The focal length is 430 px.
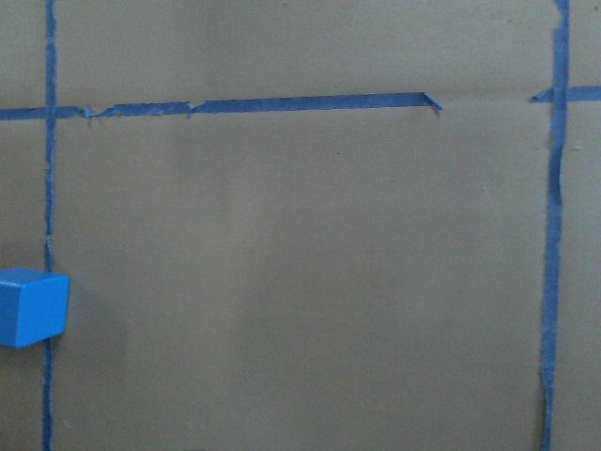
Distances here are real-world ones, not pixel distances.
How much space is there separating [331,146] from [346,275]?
9.8 centimetres

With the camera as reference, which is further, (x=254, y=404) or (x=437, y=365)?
(x=254, y=404)

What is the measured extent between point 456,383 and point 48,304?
1.049ft

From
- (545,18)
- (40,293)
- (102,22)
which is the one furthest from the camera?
(102,22)

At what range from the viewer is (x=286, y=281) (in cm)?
33.5

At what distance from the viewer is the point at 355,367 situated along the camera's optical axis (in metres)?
0.327

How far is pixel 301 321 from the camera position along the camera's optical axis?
1.093 feet

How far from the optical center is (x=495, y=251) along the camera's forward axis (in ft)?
1.009

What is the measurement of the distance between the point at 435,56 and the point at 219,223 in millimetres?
203

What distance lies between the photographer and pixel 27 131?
1.222 ft

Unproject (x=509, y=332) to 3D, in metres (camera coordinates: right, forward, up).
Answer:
(0.147, 0.307, -0.076)

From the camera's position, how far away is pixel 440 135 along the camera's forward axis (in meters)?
0.312

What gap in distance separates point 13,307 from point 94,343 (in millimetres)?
71

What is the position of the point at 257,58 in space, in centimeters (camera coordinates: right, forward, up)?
(-3.4, 33.5, 12.8)

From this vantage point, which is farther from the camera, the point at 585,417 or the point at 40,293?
the point at 40,293

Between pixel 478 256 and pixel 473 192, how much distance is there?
46mm

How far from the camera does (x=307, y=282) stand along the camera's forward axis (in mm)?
332

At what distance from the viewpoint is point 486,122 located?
307mm

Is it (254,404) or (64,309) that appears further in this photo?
(64,309)

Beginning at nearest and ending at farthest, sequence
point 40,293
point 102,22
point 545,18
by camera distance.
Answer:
point 545,18 < point 40,293 < point 102,22

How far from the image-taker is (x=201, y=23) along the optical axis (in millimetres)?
343

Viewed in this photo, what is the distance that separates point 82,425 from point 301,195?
271 millimetres

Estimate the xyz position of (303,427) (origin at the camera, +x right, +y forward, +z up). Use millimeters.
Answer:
(2, 335, -156)
